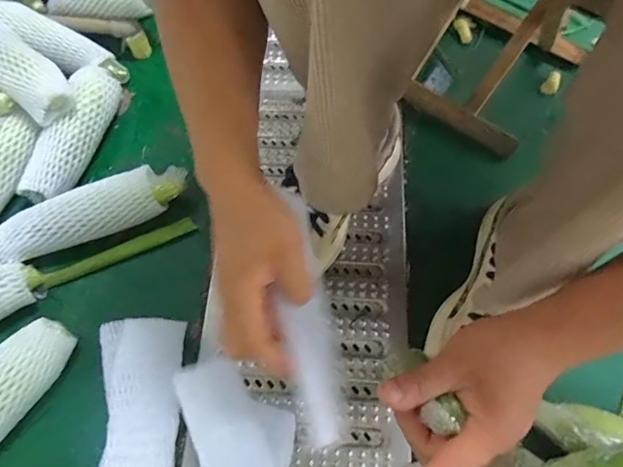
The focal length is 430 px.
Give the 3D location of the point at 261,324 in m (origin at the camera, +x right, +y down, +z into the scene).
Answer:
(-0.036, 0.065, 0.308)

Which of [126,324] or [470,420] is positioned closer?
[470,420]

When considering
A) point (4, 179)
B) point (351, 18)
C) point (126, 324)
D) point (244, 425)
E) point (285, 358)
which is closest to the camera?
point (351, 18)

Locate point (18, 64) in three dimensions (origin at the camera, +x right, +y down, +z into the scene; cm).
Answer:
(-38.2, -22.0, 54.8)

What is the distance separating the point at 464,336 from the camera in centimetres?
30.5

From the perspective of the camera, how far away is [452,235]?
0.643 m

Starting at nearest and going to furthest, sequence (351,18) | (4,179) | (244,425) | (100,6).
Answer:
1. (351,18)
2. (244,425)
3. (4,179)
4. (100,6)

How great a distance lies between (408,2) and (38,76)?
506 mm

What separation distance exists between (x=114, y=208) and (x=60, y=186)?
9.4cm

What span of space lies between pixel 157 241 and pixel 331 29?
1.339 ft

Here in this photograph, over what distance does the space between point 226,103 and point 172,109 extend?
345 mm

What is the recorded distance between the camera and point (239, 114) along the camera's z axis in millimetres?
333

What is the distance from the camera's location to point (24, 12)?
0.642 meters

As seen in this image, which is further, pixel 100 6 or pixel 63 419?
pixel 100 6

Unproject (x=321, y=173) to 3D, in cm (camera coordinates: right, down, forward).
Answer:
(0.8, -4.8, 33.9)

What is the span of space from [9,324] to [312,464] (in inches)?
15.61

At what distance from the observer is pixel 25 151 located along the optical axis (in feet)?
1.883

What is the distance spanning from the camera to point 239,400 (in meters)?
0.420

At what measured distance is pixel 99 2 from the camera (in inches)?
26.57

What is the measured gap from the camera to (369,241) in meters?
0.564

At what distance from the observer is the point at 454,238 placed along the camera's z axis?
0.641 m

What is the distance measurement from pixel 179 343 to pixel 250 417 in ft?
0.375

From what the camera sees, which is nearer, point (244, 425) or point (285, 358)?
point (285, 358)
